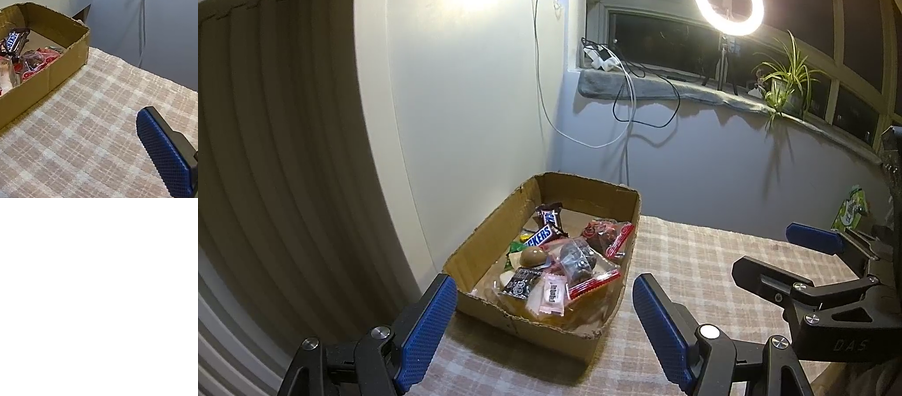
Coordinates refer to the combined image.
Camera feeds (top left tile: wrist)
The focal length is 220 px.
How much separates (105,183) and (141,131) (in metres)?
0.165

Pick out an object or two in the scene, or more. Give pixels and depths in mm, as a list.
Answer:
- checked cloth (79, 158): 262 mm

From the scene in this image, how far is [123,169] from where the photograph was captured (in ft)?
0.854

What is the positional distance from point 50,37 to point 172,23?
466 mm

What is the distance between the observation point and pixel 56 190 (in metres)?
0.231

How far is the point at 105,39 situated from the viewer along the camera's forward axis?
2.839 ft

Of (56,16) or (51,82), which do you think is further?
(56,16)

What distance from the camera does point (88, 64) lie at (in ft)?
1.209

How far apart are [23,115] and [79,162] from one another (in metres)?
0.101

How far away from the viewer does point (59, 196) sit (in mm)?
227

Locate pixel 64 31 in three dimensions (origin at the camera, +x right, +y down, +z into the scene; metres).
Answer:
(-0.059, -0.117, 0.369)

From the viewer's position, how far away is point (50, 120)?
0.291 metres

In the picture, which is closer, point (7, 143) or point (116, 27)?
point (7, 143)

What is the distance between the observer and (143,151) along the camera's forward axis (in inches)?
10.93

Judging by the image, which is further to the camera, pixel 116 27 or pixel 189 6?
pixel 116 27

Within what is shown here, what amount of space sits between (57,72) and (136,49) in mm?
578

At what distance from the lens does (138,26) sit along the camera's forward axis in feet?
2.477

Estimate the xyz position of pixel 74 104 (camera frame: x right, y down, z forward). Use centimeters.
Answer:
(-3.4, 0.8, 31.3)
